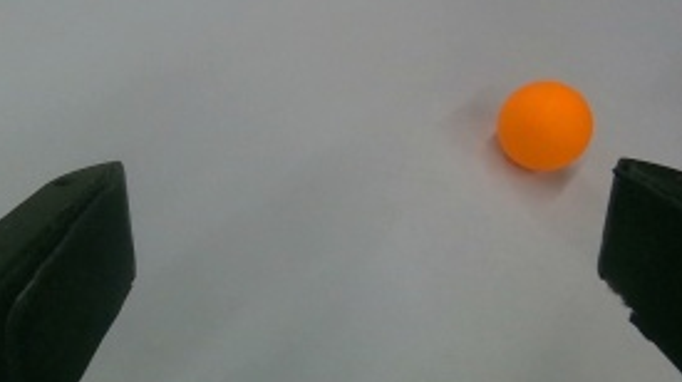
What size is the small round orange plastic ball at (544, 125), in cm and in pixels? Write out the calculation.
Real size ≈ 3.7 cm
Edge pixels: (544, 83), (544, 169)
Apparent size = 169 − 83 = 86 px
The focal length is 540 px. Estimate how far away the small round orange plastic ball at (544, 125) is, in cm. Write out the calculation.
Distance from the camera = focal length × real size ÷ apparent size = 540 × 3.7 ÷ 86 = 23.2 cm
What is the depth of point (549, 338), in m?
0.20
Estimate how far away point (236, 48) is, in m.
0.27
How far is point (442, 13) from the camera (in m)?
0.31
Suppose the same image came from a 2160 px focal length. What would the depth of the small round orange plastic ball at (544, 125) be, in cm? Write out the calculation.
Distance from the camera = focal length × real size ÷ apparent size = 2160 × 3.7 ÷ 86 = 92.9 cm
